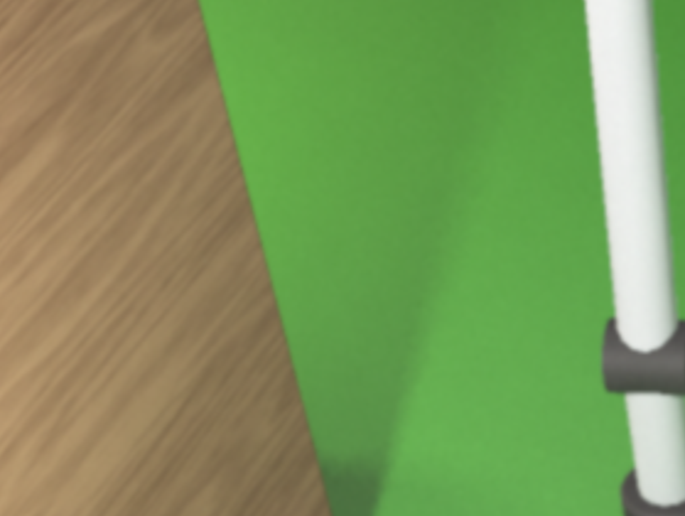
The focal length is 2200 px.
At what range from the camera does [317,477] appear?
159.0 centimetres

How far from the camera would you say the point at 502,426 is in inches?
70.51

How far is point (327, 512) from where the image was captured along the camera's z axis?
1.612m

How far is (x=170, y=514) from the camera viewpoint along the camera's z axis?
1421 mm

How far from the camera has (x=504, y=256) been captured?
1969mm

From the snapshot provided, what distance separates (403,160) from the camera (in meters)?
2.118

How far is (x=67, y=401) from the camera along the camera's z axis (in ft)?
4.264
